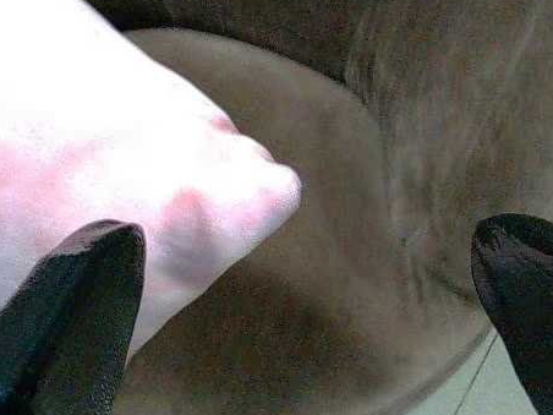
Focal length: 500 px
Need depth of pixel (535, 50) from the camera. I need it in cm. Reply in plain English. Seen from the camera, pixel (535, 50) lies at a depth of 34.5 cm.
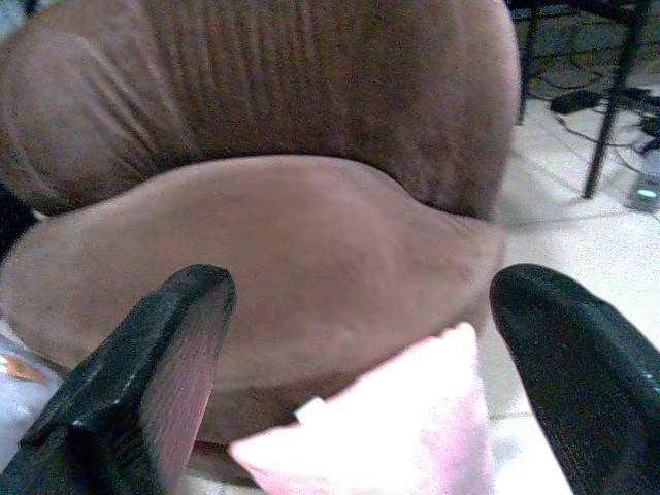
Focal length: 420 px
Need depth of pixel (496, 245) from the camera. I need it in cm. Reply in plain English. Seen from the camera, pixel (496, 245) lies at a depth of 62.4 cm.
